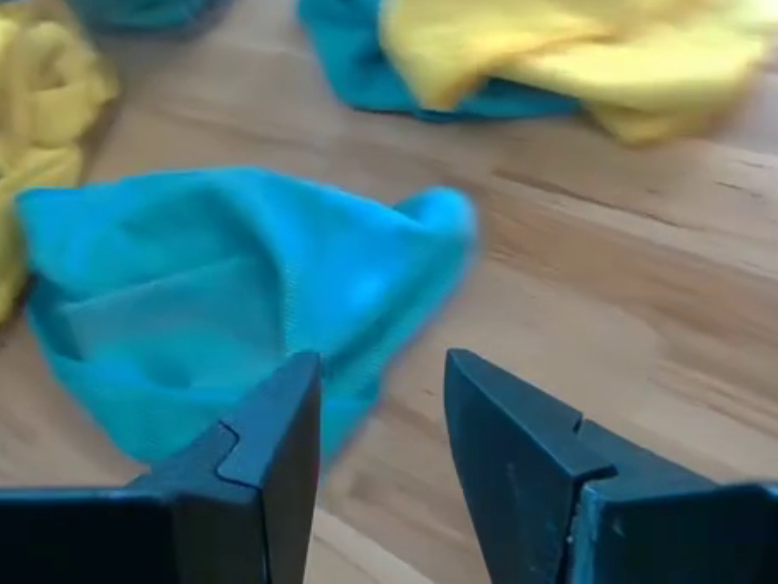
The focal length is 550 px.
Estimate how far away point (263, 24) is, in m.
0.386
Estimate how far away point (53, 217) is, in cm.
31.9
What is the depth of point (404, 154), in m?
0.299
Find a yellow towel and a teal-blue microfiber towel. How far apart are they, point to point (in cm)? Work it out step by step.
Yellow towel: at (646, 41), depth ≈ 25.6 cm
Teal-blue microfiber towel: at (215, 269), depth ≈ 27.7 cm
Difference in the image plane ≈ 23.2 cm
Depth difference = 27.7 - 25.6 = 2.1 cm
Total distance = sqrt(difference in the image plane^2 + depth difference^2) = sqrt(23.2^2 + 2.1^2) = 23.3 cm
